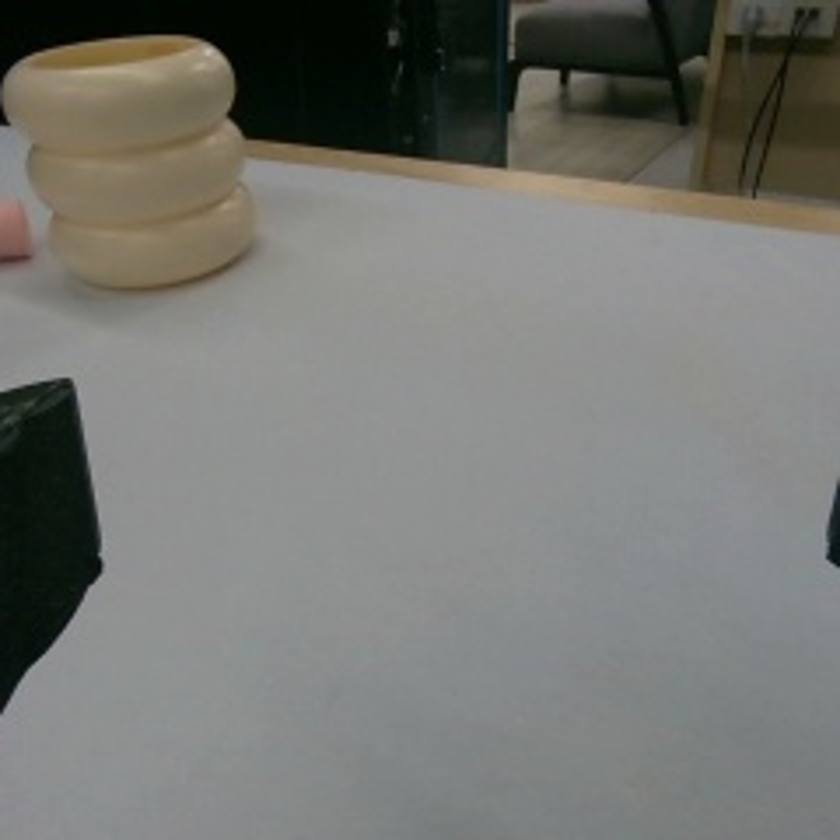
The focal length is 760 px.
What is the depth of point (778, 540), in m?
0.206
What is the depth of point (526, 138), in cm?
311.5
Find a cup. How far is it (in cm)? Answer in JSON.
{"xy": [117, 103], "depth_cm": 31.6}
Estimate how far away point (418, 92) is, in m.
1.634
